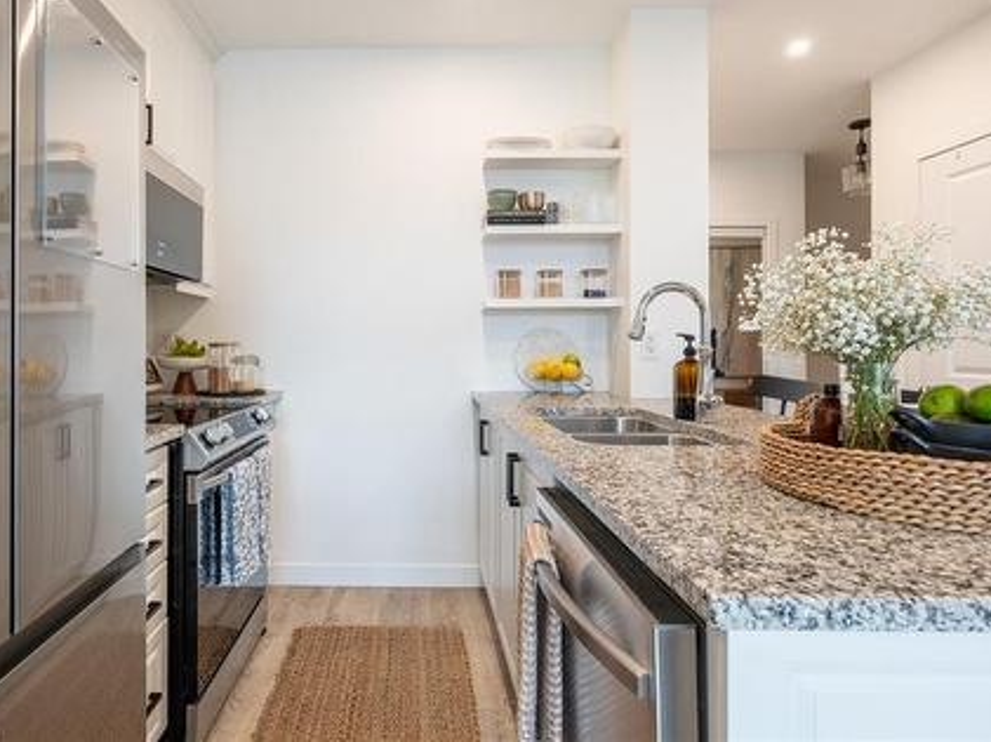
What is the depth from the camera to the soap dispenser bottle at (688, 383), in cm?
223.0
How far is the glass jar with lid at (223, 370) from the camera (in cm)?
324.6
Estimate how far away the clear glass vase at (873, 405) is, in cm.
107.3
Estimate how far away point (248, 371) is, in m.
3.281
